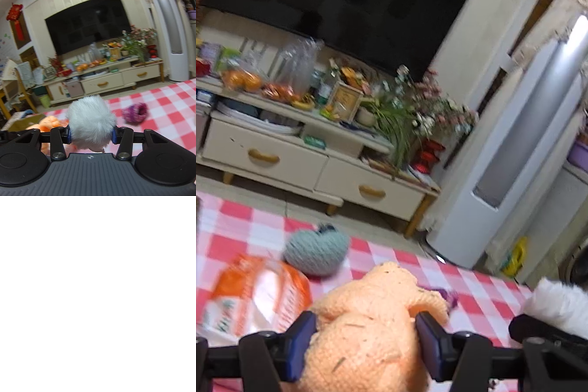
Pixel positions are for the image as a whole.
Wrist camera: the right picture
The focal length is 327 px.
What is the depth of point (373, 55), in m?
1.34
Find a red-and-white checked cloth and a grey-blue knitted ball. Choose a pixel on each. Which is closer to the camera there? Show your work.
Red-and-white checked cloth: at (247, 220), depth: about 46.0 cm
Grey-blue knitted ball: at (317, 252), depth: about 40.6 cm
Compare the depths: 40.6 < 46.0
Answer: grey-blue knitted ball
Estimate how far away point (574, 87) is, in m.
1.17
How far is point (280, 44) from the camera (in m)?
1.26
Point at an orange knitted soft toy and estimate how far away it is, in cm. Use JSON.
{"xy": [369, 329], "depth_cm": 12.0}
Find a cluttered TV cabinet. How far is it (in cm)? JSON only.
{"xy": [281, 150], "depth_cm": 127.2}
